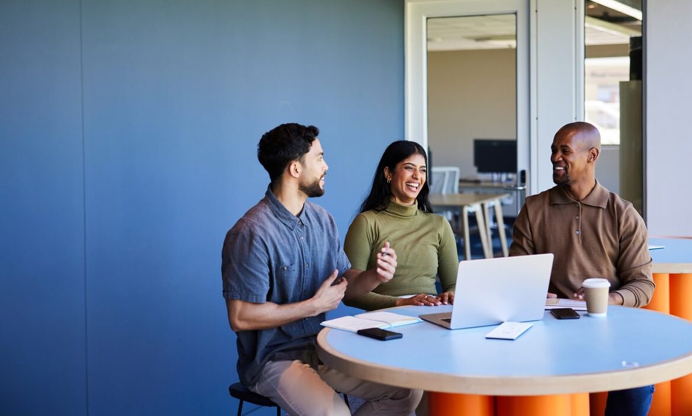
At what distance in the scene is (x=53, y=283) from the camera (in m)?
2.64

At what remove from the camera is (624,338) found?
194 cm

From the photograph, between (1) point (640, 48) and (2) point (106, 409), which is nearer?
(2) point (106, 409)

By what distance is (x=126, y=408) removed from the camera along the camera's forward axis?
296 cm

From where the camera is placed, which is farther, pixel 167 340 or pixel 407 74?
pixel 407 74

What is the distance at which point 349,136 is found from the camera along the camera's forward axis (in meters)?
4.65

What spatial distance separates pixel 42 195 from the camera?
259cm

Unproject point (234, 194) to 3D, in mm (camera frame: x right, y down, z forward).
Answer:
(-527, -66, 3549)

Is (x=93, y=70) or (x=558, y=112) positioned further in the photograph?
(x=558, y=112)

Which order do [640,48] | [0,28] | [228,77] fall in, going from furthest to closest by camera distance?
[640,48], [228,77], [0,28]

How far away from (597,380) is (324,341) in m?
0.70

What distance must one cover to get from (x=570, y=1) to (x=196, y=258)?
127 inches

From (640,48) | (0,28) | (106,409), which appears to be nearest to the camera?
(0,28)

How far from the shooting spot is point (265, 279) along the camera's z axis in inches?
90.4

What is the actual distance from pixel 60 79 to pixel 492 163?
827cm

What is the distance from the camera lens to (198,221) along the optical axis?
3320 mm

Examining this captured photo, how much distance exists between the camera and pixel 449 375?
1.62 meters

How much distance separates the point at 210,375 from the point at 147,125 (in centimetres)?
120

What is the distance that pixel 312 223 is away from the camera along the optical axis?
100 inches

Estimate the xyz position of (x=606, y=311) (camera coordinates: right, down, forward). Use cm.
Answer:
(79, 31, 225)

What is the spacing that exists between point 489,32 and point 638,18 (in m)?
3.89

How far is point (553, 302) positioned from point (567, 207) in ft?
1.77

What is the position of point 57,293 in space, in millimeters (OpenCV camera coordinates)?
(-1024, 304, 2652)
